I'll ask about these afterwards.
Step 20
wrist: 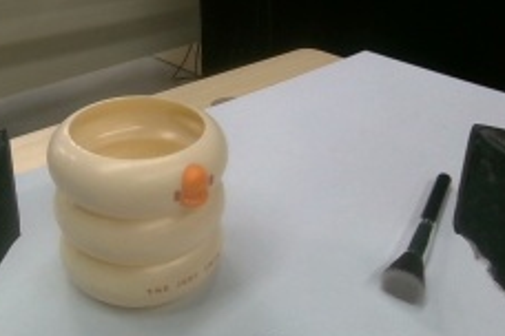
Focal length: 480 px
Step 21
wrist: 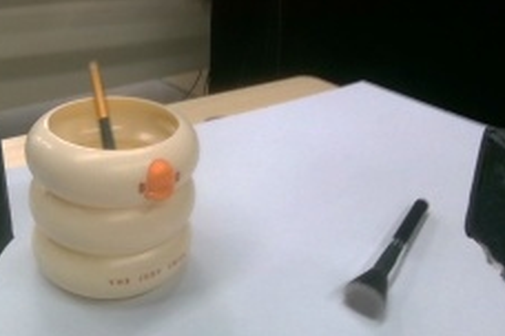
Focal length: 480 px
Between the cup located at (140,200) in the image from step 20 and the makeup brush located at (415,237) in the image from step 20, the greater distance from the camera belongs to the makeup brush.
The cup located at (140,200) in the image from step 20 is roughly 0.094 metres across.
